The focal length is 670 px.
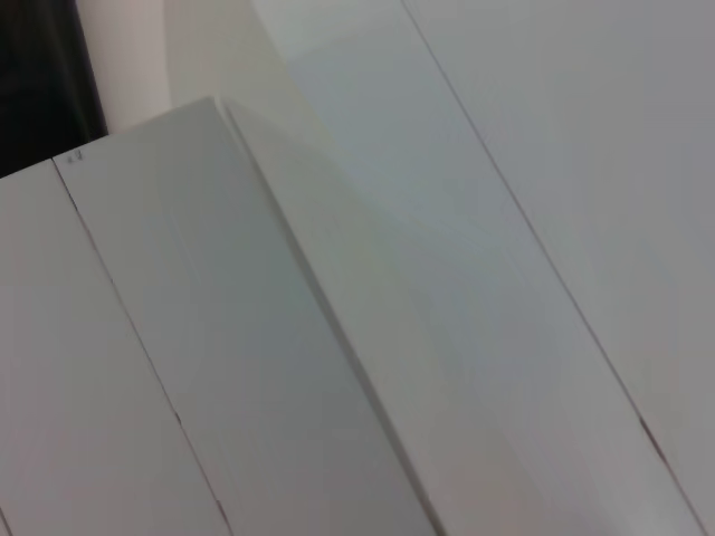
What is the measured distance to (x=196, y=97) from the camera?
1653 millimetres

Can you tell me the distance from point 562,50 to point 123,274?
3.695 feet

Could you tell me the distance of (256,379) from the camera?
55.46 inches

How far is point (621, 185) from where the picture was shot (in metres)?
0.54

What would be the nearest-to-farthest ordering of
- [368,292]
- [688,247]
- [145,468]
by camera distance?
[688,247], [368,292], [145,468]

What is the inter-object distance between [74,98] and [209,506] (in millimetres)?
2420

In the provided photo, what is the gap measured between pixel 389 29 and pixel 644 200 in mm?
348

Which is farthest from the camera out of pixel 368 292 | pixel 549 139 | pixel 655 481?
pixel 368 292

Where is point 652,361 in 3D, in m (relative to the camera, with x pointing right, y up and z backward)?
(0.251, -0.078, -0.596)

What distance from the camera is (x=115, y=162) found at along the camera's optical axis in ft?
4.81

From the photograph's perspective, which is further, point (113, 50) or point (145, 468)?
point (113, 50)

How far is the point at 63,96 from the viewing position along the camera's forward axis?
10.978 feet

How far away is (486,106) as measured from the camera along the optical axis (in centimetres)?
64.1

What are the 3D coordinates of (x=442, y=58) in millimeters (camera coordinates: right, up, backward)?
(76, 209, -667)

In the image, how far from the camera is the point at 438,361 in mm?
1017

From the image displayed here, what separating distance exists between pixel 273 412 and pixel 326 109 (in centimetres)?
68.9

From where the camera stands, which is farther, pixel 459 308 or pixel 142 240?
pixel 142 240

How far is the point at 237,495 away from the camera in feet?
4.48

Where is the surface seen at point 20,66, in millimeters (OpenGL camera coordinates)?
(-1653, 986, -3278)

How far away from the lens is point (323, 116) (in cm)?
99.6

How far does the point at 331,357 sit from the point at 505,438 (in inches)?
22.36

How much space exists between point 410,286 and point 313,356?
19.67 inches

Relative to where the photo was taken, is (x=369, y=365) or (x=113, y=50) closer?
(x=369, y=365)
